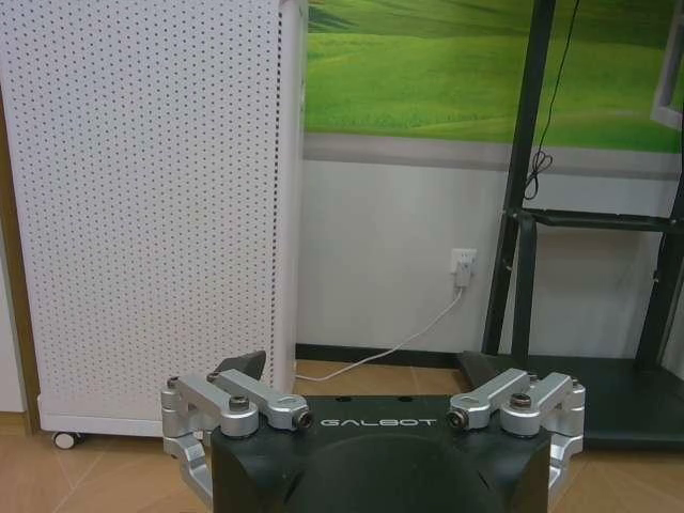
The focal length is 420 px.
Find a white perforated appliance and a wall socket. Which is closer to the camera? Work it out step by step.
White perforated appliance: at (153, 111), depth ≈ 79.7 cm
Wall socket: at (462, 266), depth ≈ 138.0 cm
Compare the depths: 79.7 < 138.0
Closer to the camera: white perforated appliance
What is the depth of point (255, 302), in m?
0.891
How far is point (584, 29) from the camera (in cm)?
121.9
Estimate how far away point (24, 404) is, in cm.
98.9
